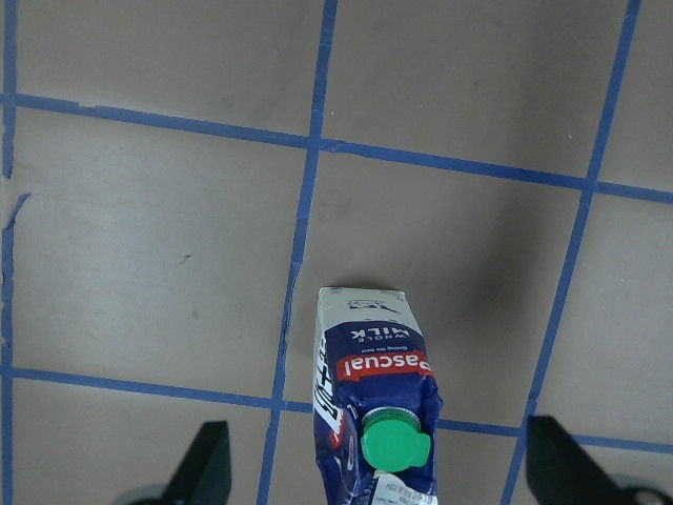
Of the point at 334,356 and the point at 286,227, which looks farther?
the point at 286,227

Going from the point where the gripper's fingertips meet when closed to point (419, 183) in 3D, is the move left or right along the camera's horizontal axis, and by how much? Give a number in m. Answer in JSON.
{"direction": "right", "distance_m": 0.056}

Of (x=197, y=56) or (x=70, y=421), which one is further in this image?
(x=70, y=421)

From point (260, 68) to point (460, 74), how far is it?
16.0 cm

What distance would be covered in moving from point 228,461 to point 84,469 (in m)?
0.41

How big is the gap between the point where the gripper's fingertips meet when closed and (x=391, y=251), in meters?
0.28

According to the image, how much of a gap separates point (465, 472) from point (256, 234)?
309 mm

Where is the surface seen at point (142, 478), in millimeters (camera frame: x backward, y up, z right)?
(-471, -218, -189)

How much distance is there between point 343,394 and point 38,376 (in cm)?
33.7

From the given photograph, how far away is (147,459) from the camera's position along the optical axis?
466 mm

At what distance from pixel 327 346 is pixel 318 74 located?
218 mm

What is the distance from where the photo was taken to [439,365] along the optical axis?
45.3 cm

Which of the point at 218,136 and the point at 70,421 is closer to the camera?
the point at 218,136

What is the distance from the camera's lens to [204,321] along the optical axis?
0.44 meters

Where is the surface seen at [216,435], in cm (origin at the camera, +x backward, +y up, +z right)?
(-13.4, -5.0, -3.4)

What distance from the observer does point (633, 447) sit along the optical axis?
0.48 metres

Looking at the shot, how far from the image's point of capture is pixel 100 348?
1.443ft

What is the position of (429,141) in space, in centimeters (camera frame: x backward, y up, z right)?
(-40.5, 9.2, 7.5)

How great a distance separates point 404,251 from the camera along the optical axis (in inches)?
16.80

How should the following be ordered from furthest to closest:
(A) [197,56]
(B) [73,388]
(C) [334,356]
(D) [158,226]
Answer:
(B) [73,388] → (D) [158,226] → (A) [197,56] → (C) [334,356]

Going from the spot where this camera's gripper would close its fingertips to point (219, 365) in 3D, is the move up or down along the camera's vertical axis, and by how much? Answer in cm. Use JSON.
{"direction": "down", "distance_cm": 4.6}

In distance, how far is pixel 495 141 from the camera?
1.335 ft

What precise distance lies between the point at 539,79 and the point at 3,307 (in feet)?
1.63

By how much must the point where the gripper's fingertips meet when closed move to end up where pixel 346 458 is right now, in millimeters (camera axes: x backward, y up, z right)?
(-109, -56, -7)

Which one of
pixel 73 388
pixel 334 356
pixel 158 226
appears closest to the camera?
pixel 334 356

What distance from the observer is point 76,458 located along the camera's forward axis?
1.524 feet

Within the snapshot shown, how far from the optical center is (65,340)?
437 mm
